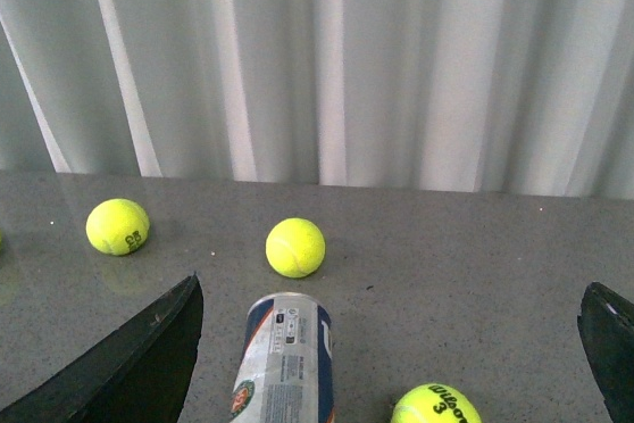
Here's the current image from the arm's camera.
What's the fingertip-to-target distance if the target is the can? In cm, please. 25.1
